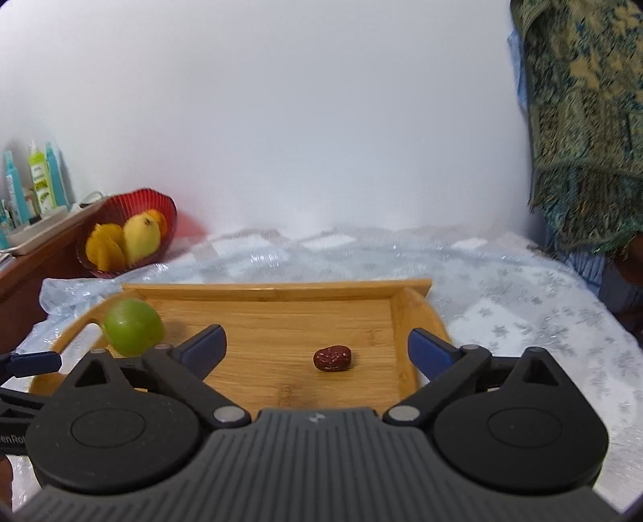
For the log: distance between the spot at 247,44 and the spot at 101,141 (m)? Number only. 0.429
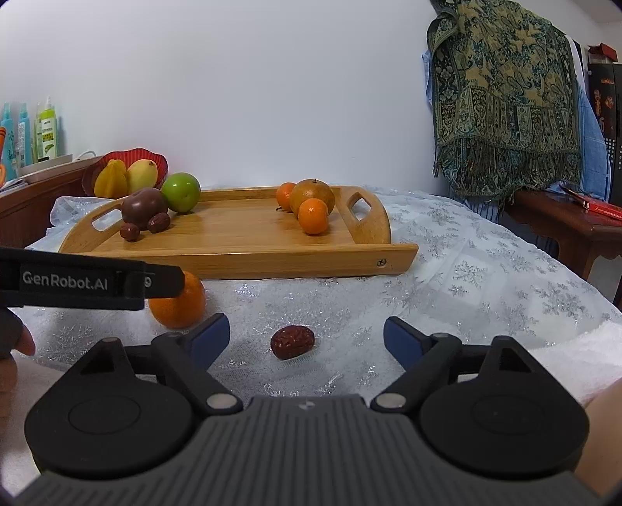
For the log: distance between the spot at 379,231 and the spot at 420,218 (m)? Number only. 0.175
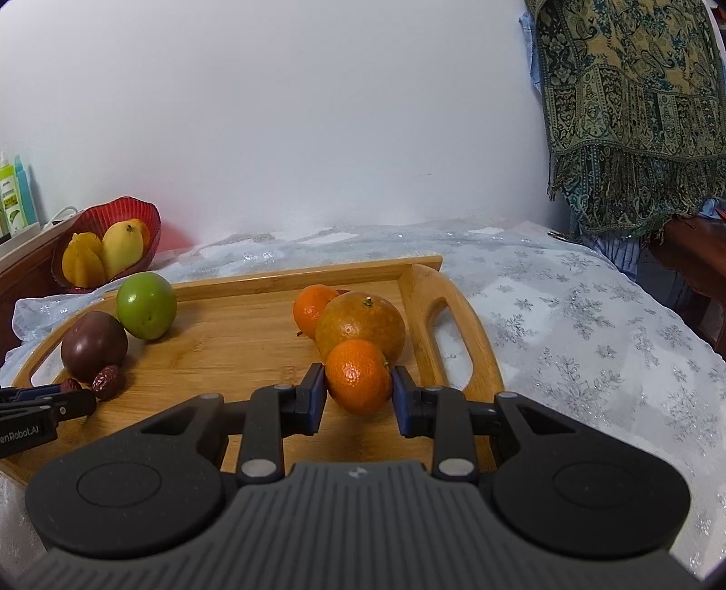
For the log: distance between the spot at 380,243 and the spot at 330,279 (m)? Number only. 0.144
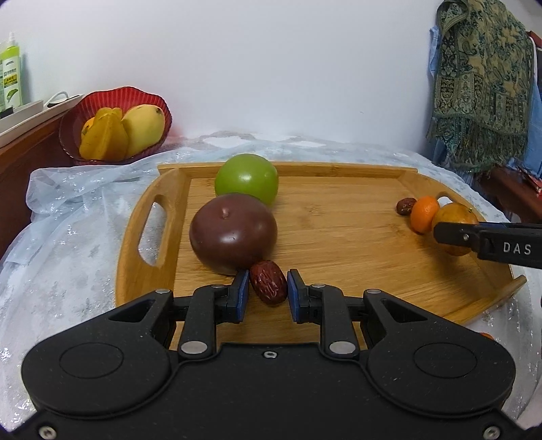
For the log: distance between the spot at 180,33 and the spot at 387,69 (m)? Number only. 0.520
